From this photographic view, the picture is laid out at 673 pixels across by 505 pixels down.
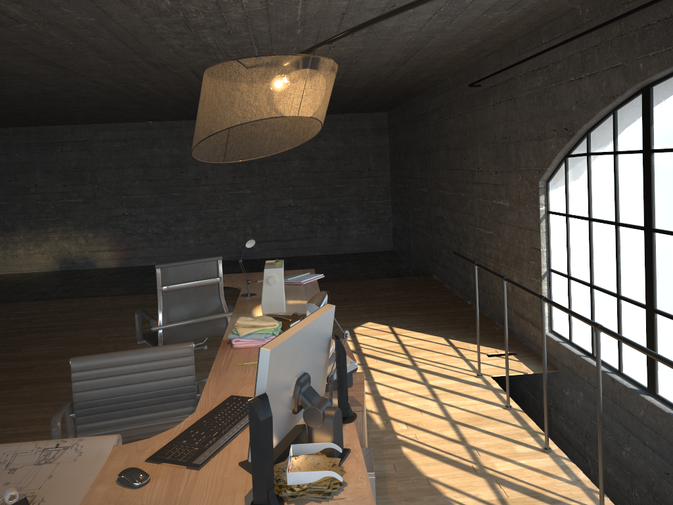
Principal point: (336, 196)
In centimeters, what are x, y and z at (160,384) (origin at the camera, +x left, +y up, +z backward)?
(73, -78, -241)

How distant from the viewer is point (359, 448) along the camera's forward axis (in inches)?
67.7

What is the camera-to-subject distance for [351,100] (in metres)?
8.59

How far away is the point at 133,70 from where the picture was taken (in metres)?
5.23

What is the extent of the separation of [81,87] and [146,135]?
14.8 ft

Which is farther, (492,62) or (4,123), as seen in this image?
(4,123)

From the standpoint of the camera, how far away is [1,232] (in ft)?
33.9

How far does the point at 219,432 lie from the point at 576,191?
25147mm

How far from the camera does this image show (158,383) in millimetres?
2408

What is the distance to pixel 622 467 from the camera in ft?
11.4

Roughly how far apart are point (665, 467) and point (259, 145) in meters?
2.79

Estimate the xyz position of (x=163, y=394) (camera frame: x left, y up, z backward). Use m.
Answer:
(0.72, -0.83, -2.42)

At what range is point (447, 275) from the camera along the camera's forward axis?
7163 mm

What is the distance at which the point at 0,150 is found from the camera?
1027 cm

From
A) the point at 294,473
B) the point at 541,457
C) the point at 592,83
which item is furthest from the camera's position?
the point at 592,83

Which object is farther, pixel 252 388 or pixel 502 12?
pixel 502 12

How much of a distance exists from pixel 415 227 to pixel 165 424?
6766mm

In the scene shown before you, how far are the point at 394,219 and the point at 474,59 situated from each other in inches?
213

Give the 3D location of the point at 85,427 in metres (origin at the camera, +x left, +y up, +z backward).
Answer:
(1.02, -0.94, -2.36)

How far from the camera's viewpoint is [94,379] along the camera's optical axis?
2337 millimetres

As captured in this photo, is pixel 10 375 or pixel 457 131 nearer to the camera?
pixel 10 375

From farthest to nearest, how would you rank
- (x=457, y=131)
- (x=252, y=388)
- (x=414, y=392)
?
(x=457, y=131)
(x=414, y=392)
(x=252, y=388)

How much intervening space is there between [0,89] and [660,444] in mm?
6352
